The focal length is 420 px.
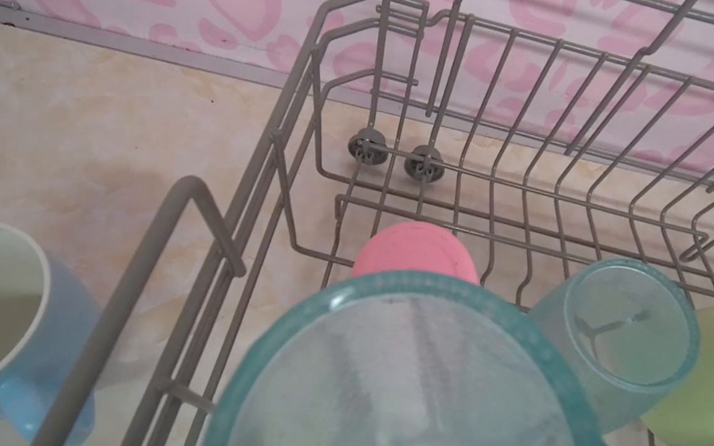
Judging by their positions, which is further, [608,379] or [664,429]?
[664,429]

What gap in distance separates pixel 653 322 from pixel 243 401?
7.43 inches

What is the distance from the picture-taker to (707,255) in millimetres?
367

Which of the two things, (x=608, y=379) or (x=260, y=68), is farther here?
(x=260, y=68)

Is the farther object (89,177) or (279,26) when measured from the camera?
(279,26)

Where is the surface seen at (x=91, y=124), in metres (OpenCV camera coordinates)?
(-0.225, -0.081, 0.391)

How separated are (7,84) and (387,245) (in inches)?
15.50

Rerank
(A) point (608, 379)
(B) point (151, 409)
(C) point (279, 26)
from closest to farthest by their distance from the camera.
1. (B) point (151, 409)
2. (A) point (608, 379)
3. (C) point (279, 26)

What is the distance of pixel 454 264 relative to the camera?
0.195 metres

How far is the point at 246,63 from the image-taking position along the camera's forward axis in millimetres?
453

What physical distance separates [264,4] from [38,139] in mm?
216

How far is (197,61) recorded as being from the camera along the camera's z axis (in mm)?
434

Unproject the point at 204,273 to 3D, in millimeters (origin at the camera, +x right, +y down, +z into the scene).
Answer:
(-58, 18, 174)

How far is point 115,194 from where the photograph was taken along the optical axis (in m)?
0.362

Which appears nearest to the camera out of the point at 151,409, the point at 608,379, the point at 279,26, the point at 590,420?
the point at 590,420

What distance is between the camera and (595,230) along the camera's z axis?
0.353m

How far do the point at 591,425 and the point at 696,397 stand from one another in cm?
21.0

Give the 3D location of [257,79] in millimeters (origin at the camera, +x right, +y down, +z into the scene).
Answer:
(-96, -135, 430)

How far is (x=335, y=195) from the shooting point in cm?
37.7

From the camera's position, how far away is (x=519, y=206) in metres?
0.376

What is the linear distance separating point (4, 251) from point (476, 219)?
31.5 cm

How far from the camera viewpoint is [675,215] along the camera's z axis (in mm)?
383
